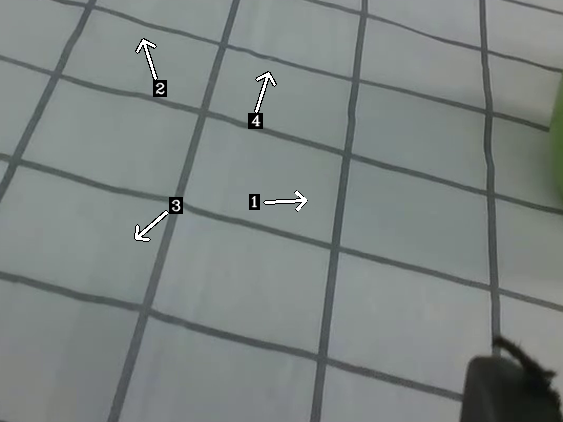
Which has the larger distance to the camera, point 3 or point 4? point 4
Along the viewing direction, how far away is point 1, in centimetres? 28.4 cm
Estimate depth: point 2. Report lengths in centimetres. 31.4 cm
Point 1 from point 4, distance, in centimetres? 5.8 cm
